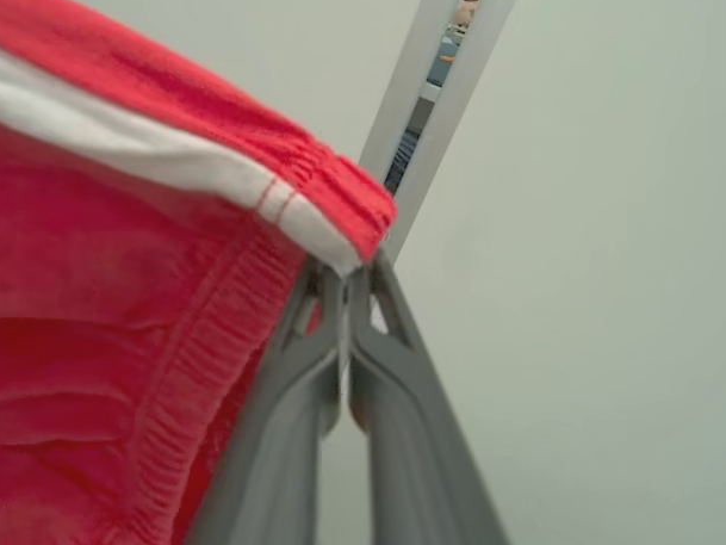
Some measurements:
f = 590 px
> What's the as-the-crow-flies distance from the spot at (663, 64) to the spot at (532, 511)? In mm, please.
approx. 413 millimeters
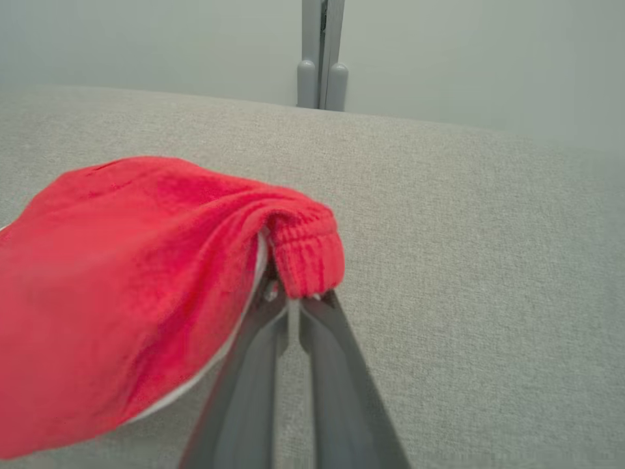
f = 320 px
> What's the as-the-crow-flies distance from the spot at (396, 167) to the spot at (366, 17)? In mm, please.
approx. 426 millimeters
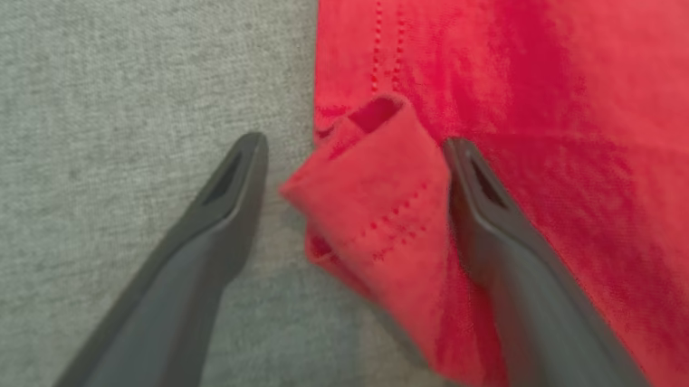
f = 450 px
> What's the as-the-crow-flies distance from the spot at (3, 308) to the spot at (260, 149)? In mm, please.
approx. 61 millimeters
